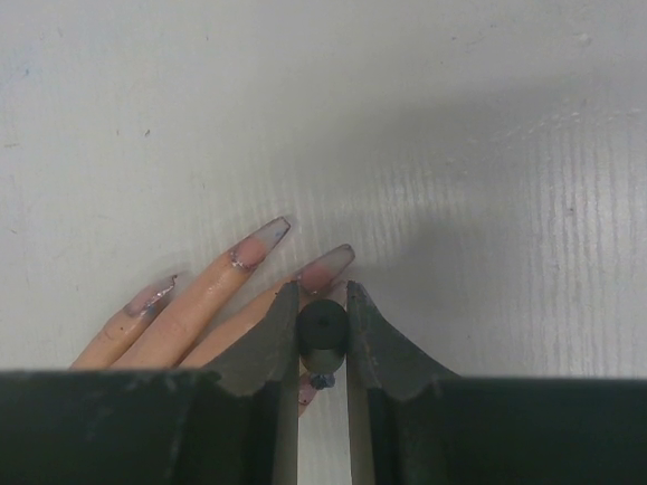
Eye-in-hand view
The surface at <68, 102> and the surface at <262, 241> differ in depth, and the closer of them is the surface at <262, 241>.
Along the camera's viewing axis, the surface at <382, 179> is 15 cm out.
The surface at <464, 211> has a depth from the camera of 14 cm.
